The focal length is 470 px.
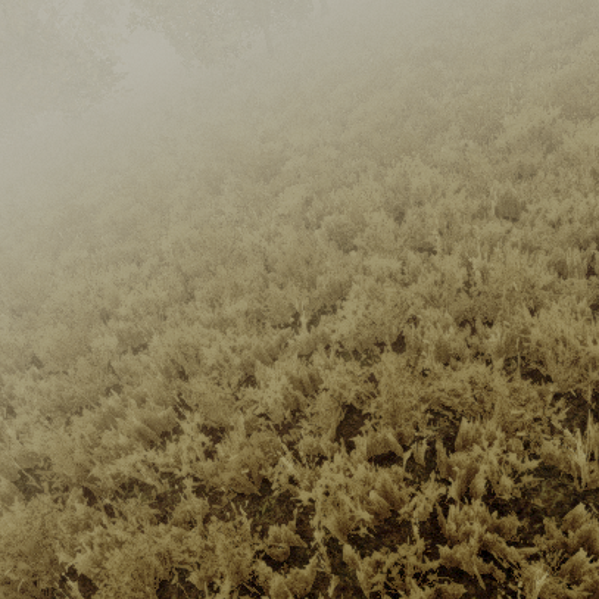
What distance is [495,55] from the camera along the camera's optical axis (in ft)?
37.2

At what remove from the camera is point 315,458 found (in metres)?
3.57

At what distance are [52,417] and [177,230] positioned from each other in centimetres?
387

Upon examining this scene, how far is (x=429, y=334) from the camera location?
4285mm

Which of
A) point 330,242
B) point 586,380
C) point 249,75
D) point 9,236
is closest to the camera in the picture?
point 586,380

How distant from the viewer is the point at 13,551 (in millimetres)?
3061

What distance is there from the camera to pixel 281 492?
362cm

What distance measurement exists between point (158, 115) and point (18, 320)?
12.0 metres

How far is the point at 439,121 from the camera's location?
869 centimetres

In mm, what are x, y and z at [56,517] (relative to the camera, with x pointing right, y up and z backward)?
(-1977, -1769, -3458)

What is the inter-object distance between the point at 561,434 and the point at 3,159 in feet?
81.6

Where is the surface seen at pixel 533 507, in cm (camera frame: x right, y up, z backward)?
(155, -140, -314)

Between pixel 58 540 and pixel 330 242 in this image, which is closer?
pixel 58 540

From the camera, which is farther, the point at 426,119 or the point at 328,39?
the point at 328,39

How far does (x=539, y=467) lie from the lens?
3378 millimetres

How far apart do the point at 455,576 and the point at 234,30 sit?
64.2ft

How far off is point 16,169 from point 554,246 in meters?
20.4

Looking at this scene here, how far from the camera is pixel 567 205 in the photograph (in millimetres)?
5344

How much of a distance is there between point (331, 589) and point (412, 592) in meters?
0.60

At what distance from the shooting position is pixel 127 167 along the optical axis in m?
14.1

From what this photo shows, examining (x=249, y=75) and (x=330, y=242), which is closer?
(x=330, y=242)

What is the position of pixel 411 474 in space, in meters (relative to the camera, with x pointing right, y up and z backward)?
(0.85, -1.36, -3.55)

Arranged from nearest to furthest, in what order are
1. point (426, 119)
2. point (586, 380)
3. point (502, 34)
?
1. point (586, 380)
2. point (426, 119)
3. point (502, 34)
